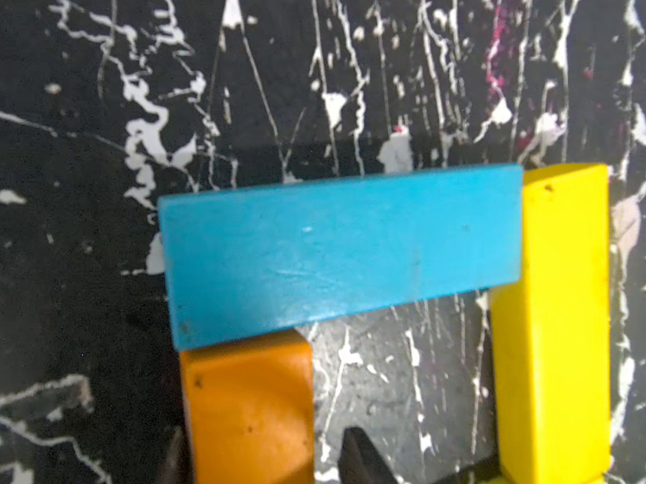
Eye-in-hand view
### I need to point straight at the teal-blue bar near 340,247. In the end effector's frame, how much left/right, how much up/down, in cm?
1.6 cm right, then 4.6 cm up

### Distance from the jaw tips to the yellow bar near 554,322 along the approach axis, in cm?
~2.1 cm

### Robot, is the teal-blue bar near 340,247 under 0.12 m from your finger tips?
yes

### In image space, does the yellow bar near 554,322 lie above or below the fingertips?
above

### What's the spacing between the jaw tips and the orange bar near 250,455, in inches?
~0.7 in

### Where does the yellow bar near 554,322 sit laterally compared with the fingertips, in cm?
7.7 cm right

